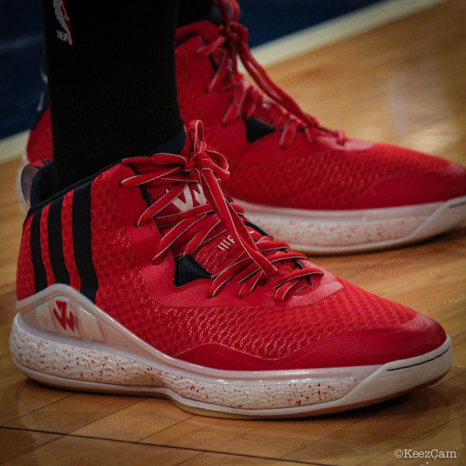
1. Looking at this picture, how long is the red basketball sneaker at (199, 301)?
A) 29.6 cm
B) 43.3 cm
A) 29.6 cm
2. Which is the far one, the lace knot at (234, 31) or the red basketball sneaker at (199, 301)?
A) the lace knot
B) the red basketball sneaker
A) the lace knot
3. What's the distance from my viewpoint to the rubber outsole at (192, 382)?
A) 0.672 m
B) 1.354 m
A) 0.672 m
